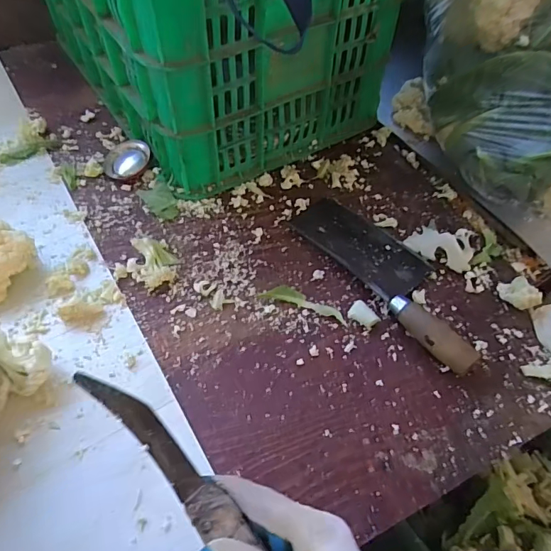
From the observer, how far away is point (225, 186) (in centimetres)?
59.1

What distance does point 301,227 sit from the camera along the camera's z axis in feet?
1.835

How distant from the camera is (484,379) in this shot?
0.454 metres

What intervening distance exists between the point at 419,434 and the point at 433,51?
0.457 metres

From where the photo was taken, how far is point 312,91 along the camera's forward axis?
0.568m

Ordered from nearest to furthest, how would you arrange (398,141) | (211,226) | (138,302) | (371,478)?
(371,478)
(138,302)
(211,226)
(398,141)

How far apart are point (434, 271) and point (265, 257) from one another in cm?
19.6

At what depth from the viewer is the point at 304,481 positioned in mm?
401

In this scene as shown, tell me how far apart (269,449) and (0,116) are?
23.68 inches

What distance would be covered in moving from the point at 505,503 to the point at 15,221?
2.210ft

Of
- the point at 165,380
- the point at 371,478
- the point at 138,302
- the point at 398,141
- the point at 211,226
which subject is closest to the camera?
the point at 371,478

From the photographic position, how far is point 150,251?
51.9cm

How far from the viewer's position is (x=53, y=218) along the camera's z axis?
56.1cm

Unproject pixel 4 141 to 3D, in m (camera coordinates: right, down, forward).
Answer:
(-0.372, -0.184, 0.627)

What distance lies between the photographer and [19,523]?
1.250ft

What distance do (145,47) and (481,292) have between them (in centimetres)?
43.2

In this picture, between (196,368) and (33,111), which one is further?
(33,111)

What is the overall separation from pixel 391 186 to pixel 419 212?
5.4cm

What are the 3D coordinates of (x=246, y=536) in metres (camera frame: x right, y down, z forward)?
(-0.017, 0.150, 0.263)

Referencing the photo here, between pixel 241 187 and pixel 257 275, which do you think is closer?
pixel 257 275

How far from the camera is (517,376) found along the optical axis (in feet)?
1.503

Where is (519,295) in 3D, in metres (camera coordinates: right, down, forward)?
(0.261, 0.022, 0.488)

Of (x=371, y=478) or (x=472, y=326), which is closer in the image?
(x=371, y=478)
